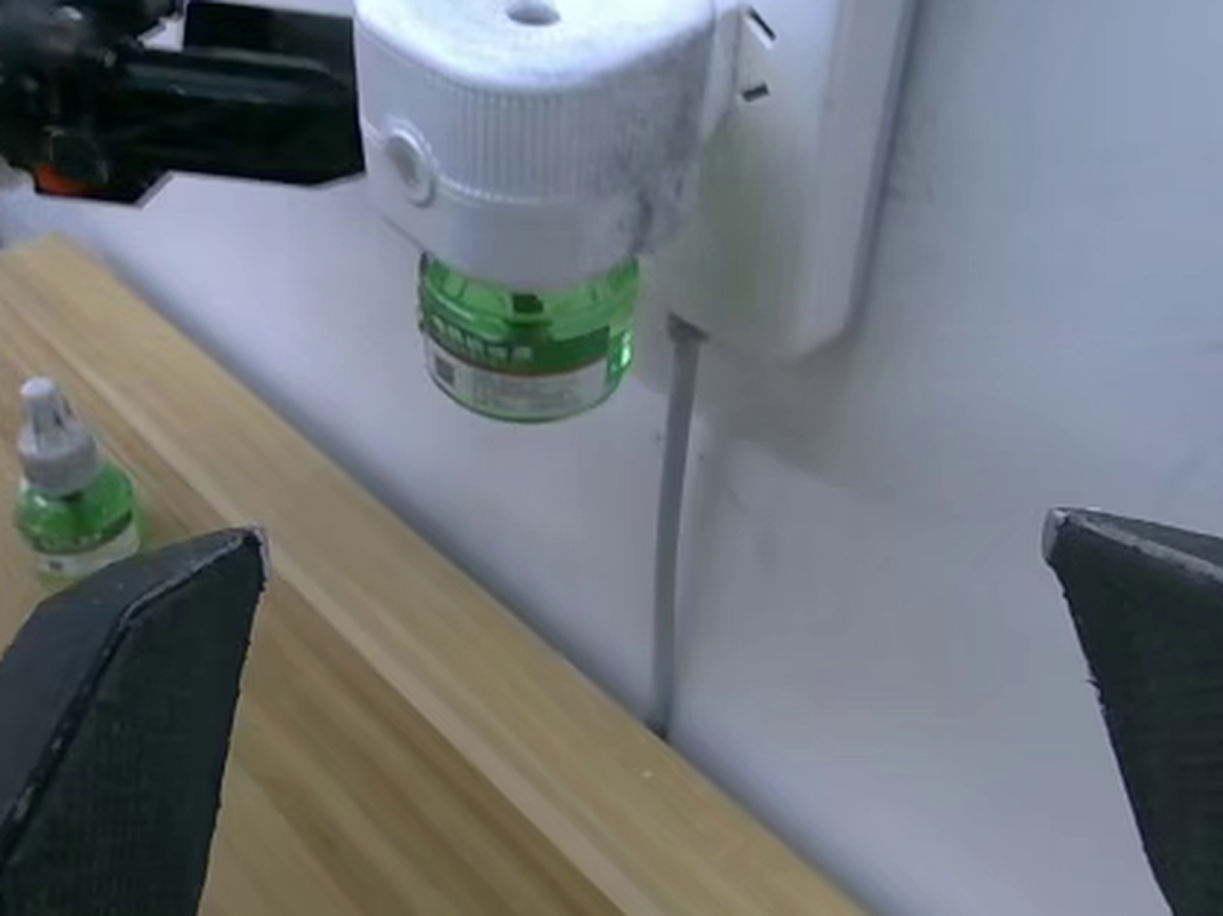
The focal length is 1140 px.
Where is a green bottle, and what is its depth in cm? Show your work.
Position in the image: (526, 336)
Edges: (425, 336), (632, 345)
Size in pixels = √((632 - 425)² + (345 - 336)²) = 207 px
Real size ≈ 4.1 cm
Distance = focal length · real size / size in pixels = 1140 · 4.1 / 207 = 22.6 cm
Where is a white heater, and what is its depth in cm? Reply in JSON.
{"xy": [526, 86], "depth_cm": 17.4}
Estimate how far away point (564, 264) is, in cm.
19.6
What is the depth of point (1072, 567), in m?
0.10
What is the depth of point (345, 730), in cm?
38.0
